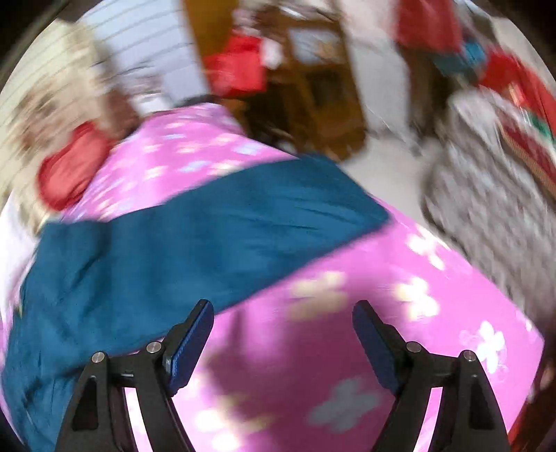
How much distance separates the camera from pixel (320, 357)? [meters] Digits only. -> 0.135
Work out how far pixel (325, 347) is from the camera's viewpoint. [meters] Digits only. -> 0.139
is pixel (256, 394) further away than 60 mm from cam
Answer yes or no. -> Yes.
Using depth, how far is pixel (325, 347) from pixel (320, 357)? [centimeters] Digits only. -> 0.8
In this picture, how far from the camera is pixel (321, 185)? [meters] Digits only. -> 0.213
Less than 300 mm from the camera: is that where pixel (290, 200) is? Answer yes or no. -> Yes.
